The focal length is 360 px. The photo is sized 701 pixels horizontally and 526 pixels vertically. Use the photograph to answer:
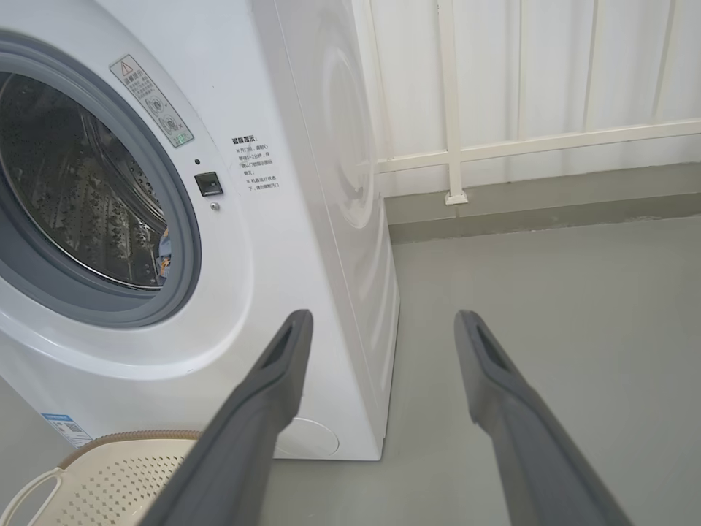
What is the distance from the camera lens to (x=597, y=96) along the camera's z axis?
0.905 meters

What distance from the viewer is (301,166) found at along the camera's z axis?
31.8 centimetres

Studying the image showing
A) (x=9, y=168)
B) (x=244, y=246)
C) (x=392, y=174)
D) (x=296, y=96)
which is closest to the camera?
(x=296, y=96)

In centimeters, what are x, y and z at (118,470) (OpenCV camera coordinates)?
(-34.5, 31.0, 54.0)

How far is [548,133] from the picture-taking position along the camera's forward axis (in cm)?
97.6

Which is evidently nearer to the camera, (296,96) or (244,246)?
(296,96)

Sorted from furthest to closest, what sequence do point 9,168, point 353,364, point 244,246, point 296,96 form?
point 9,168 > point 353,364 > point 244,246 > point 296,96

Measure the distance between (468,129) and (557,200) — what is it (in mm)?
322

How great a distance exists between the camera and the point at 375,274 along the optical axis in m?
0.583

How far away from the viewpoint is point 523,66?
34.34 inches

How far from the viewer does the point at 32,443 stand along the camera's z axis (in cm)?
70.0

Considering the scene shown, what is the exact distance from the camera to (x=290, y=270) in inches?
14.27

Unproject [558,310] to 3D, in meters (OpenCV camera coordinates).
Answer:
(0.430, 0.097, 0.708)

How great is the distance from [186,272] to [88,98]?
0.186 meters

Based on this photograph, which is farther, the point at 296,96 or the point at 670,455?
the point at 670,455

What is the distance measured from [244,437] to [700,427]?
0.679m

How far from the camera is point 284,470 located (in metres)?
0.567

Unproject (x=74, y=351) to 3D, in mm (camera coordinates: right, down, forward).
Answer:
(-391, 125, 520)

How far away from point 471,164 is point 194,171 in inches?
37.00

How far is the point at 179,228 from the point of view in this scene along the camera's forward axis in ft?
1.235

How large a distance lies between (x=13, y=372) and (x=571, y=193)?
1.281 meters

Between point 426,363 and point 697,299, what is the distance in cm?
55.1
